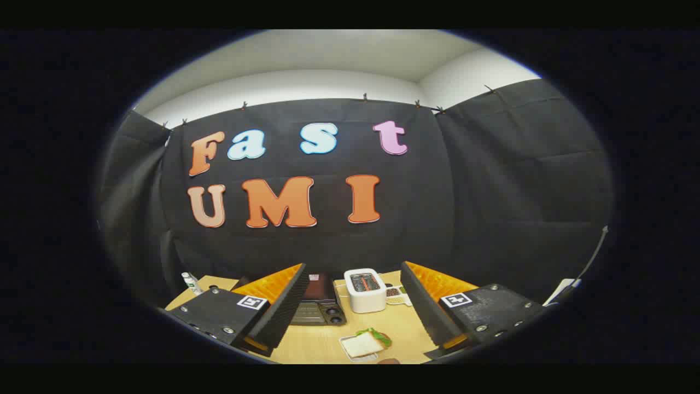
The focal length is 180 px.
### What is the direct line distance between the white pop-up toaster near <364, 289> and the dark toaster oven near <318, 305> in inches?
about 7.3 inches

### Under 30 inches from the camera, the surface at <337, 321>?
yes

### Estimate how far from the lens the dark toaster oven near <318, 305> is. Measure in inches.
about 19.4 inches

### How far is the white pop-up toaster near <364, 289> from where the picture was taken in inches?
about 23.4 inches

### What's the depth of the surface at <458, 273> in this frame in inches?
about 38.6 inches

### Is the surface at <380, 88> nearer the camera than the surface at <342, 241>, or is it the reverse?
the surface at <342, 241>

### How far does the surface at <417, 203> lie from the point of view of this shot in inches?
about 39.9 inches

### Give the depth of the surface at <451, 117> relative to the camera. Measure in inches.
about 40.1 inches

